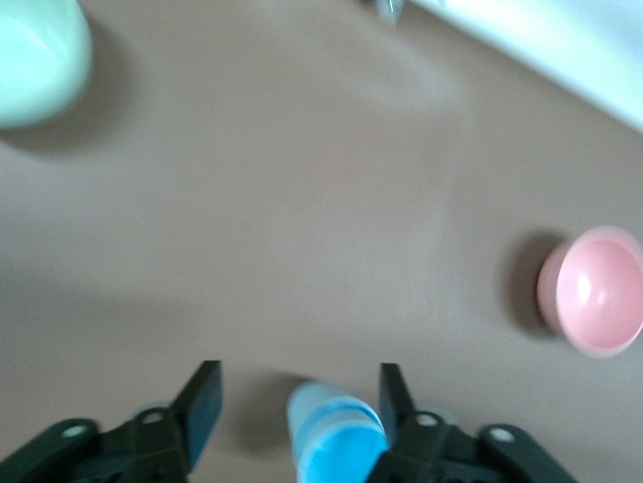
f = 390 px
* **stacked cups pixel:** <336, 438>
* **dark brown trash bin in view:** no
